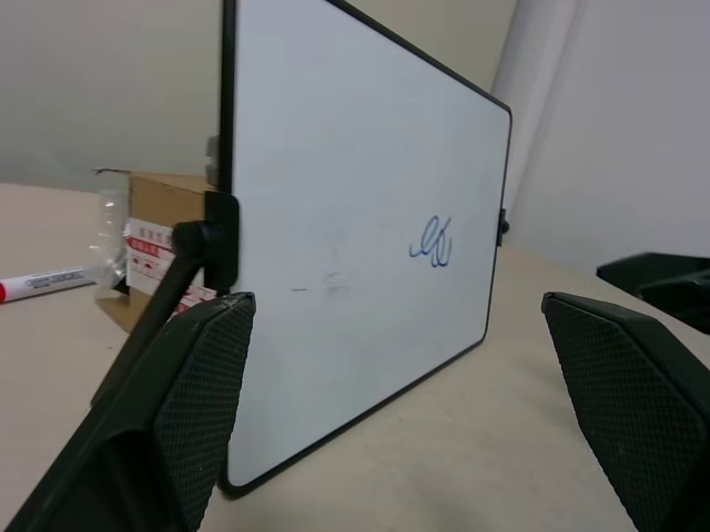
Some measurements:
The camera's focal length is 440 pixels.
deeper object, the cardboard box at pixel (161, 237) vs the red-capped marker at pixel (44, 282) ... The red-capped marker.
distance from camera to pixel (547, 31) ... 86.2 cm.
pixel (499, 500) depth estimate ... 20.8 cm.
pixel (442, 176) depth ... 27.0 cm.
